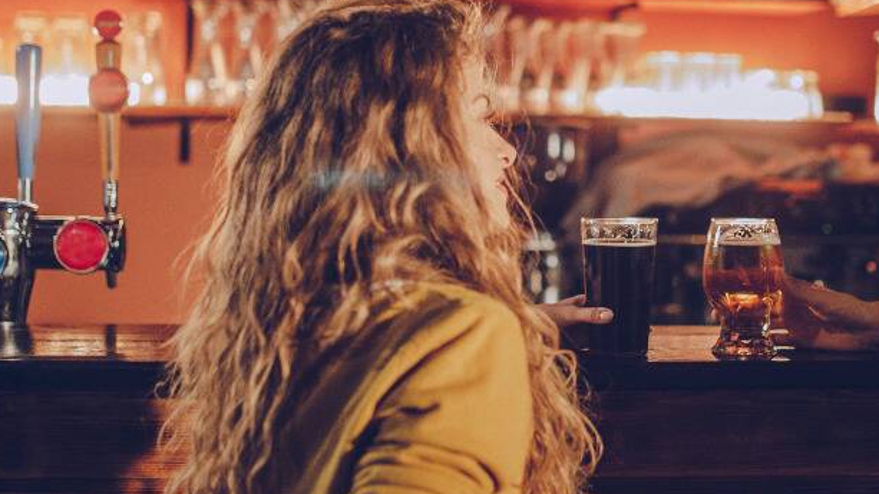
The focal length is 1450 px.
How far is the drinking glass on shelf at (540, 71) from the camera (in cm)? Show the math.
Opposite edges: (543, 18), (536, 113)
Physical size ≈ 28.4 cm
Apparent size = √((543 - 536)² + (113 - 18)²) = 95 px
Depth = focal length · physical size / apparent size = 1450 · 28.4 / 95 = 433.5 cm
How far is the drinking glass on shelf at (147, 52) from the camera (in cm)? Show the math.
Opposite edges: (143, 10), (146, 106)
Physical size ≈ 28.5 cm
Apparent size = √((146 - 143)² + (106 - 10)²) = 96 px
Depth = focal length · physical size / apparent size = 1450 · 28.5 / 96 = 430.5 cm
